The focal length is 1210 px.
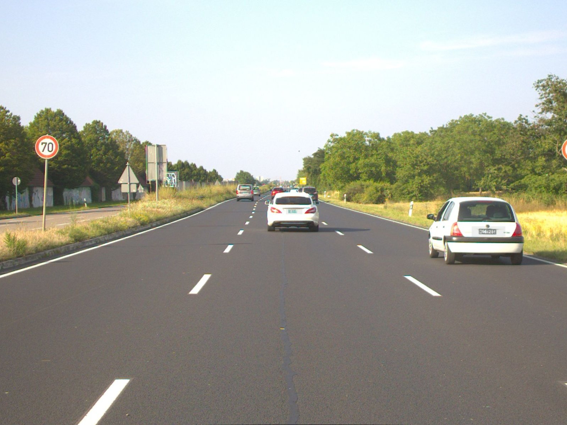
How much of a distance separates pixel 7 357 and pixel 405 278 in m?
10.9

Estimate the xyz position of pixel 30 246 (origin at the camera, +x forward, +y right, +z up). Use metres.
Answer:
(24.91, -5.18, -0.70)

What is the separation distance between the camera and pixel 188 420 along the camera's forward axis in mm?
8063

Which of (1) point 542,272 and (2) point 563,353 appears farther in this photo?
(1) point 542,272

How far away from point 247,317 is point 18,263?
10.3m

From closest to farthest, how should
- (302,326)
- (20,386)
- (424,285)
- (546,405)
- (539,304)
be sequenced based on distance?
(546,405), (20,386), (302,326), (539,304), (424,285)

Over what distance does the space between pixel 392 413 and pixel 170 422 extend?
5.10ft

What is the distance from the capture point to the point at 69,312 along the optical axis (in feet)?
49.0

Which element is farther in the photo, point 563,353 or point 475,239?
point 475,239

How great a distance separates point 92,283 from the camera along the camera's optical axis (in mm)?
19491

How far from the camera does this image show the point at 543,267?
2405cm

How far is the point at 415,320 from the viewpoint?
47.2 feet

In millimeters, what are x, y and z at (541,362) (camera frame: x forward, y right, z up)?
(10722, 2280, -1319)

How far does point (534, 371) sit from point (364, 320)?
415cm

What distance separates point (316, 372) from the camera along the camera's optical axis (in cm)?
1024

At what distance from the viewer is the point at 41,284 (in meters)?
19.2

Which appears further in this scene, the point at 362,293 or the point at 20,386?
the point at 362,293

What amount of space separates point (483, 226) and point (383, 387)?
1498cm

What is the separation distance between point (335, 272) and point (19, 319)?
9038 millimetres

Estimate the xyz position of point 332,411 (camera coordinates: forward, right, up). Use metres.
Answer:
(8.39, 0.34, -1.37)

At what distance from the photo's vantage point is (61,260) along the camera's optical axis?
83.6 ft

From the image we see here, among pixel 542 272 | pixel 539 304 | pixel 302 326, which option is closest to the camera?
pixel 302 326

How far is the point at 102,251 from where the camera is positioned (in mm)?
29217
